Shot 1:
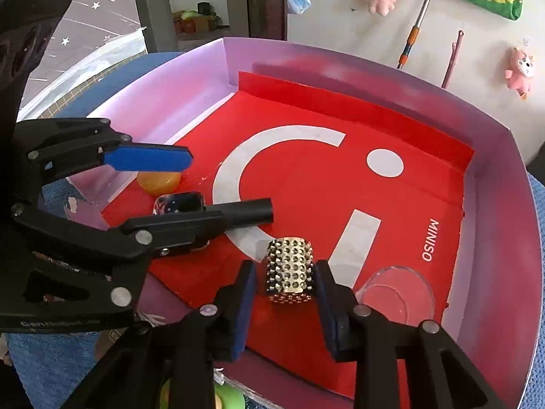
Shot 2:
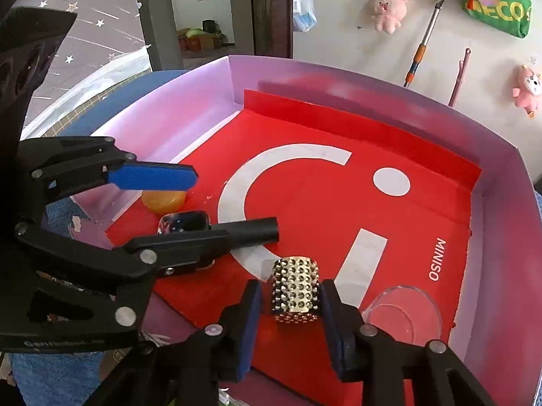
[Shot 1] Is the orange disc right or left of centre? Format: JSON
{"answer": "left"}

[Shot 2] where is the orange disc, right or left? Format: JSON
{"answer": "left"}

